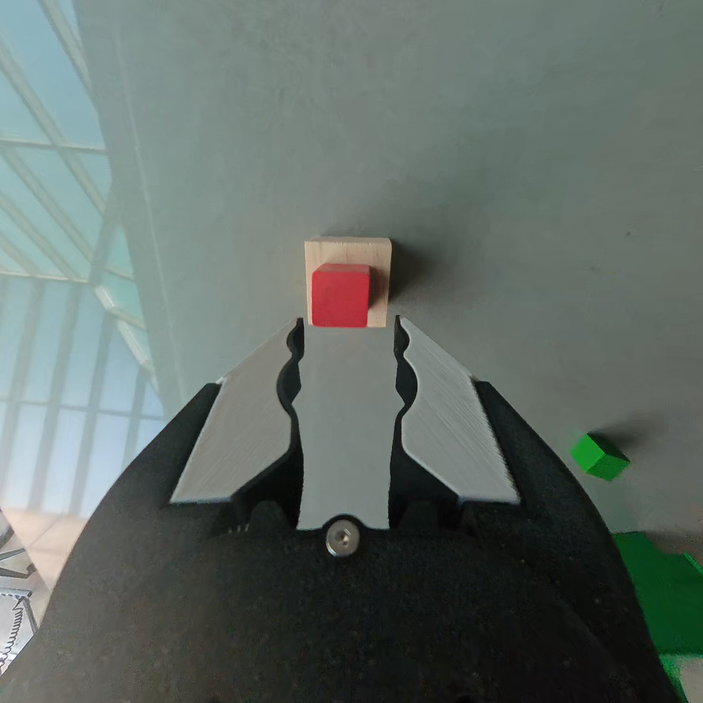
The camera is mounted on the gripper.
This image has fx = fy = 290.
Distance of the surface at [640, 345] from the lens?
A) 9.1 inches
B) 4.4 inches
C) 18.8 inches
A
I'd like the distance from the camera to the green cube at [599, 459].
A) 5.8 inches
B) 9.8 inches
B
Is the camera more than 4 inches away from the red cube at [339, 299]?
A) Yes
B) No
A
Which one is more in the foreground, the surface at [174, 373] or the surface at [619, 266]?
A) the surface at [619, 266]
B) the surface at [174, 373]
A
